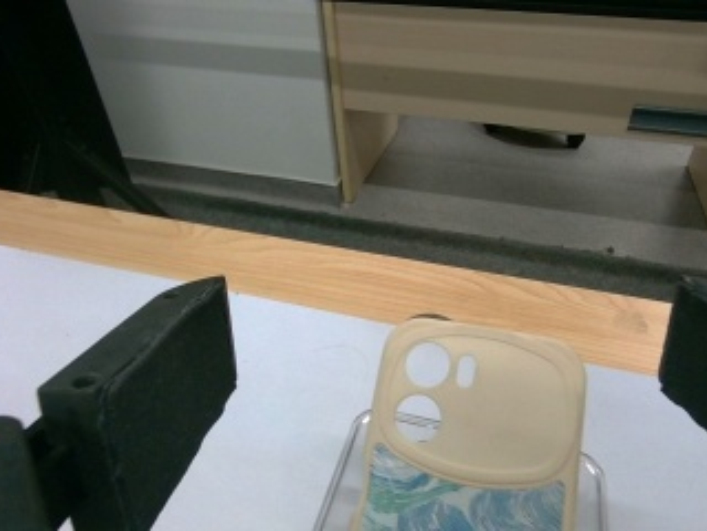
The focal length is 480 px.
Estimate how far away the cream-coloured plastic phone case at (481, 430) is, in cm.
18.2
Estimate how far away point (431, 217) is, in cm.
155.3
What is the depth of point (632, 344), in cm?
34.6
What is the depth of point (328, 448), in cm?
26.8
